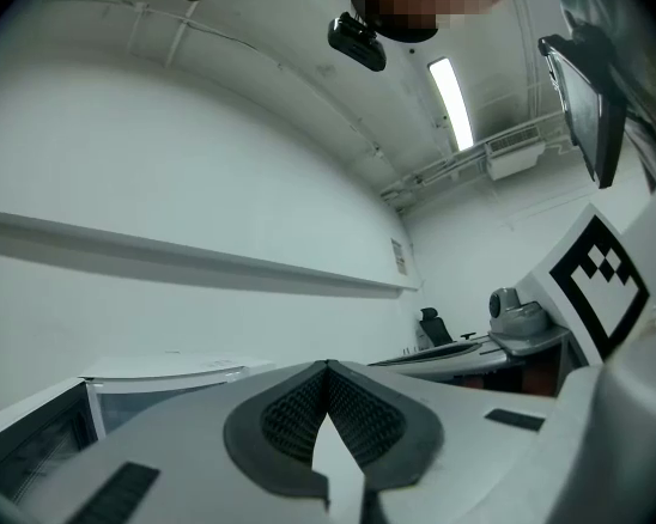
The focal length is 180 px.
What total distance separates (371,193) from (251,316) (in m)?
2.380

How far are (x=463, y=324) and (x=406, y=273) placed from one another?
1.253 meters

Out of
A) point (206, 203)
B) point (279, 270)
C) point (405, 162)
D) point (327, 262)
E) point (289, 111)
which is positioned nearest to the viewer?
point (206, 203)

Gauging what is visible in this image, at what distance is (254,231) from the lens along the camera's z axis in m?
0.998

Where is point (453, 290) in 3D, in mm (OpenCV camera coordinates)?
(2000, 419, 2544)

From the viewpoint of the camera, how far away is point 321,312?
1359 millimetres

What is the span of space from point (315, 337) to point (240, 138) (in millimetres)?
1584

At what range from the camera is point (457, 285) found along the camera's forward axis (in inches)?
98.69

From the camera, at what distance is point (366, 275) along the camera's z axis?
1.723 metres

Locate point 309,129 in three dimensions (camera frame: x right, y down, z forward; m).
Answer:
(-0.193, -1.468, 1.768)

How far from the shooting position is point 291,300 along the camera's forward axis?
1.205 m

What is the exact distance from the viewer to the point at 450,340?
2.127 meters

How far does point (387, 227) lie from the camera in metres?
2.554

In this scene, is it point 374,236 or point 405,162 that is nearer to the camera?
point 374,236

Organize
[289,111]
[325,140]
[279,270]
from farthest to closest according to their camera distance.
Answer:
1. [325,140]
2. [289,111]
3. [279,270]

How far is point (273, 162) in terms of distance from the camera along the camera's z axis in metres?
1.300

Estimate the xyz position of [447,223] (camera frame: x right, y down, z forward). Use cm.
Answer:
(200.5, -68.3, 274.1)

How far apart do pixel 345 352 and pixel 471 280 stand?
233.7 cm

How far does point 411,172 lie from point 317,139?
161.7 centimetres

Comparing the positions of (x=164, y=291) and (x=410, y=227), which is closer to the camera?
(x=164, y=291)

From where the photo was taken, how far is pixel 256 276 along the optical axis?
107.6 cm

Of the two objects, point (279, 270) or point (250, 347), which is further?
point (279, 270)

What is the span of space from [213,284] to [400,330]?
2.246 m
